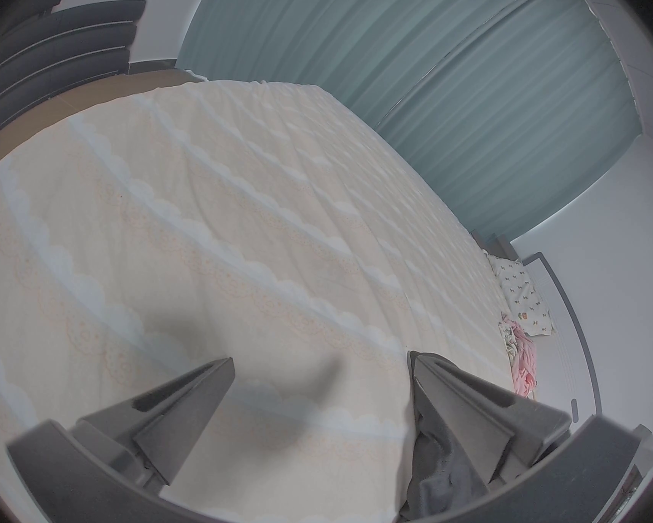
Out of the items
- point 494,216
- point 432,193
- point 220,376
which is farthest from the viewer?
point 494,216

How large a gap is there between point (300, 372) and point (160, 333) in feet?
0.284

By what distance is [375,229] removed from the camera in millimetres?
284

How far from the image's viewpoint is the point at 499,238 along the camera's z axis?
60.09 inches

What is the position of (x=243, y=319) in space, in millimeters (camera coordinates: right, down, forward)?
(-52, 36, 115)

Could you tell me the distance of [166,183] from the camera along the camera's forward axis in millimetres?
119

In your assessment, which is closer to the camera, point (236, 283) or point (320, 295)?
point (236, 283)

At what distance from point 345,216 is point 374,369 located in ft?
0.573

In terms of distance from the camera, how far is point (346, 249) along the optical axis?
211mm

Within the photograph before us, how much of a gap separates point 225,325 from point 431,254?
1.345ft

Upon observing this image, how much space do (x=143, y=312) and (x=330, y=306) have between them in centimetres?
13.0

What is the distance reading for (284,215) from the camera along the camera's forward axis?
0.614 feet

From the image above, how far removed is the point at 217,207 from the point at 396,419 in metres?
0.235

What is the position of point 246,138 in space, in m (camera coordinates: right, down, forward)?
(-0.099, -0.154, 0.213)

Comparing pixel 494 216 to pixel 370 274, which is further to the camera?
pixel 494 216

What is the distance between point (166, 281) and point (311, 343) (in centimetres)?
10.2

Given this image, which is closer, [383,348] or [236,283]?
[236,283]

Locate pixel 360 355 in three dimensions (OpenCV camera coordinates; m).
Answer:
(0.029, 0.078, 0.152)

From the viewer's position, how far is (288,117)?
32.2 cm

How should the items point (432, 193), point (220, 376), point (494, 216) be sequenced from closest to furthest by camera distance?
point (220, 376), point (432, 193), point (494, 216)

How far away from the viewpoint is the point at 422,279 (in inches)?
11.79

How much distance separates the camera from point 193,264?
0.363ft

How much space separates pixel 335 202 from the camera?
0.251 m
